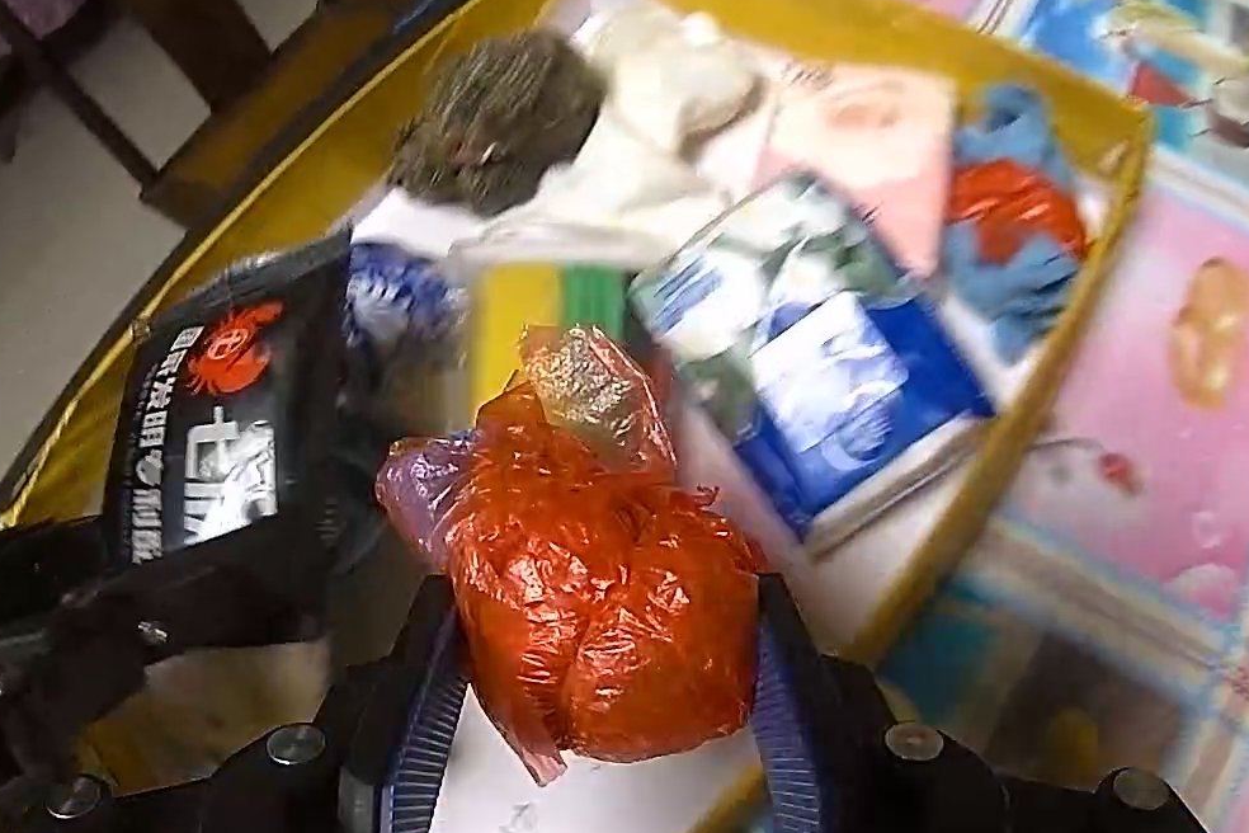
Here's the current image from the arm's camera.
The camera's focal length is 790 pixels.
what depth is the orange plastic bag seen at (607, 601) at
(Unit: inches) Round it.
4 in.
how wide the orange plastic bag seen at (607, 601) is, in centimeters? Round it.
4 cm.
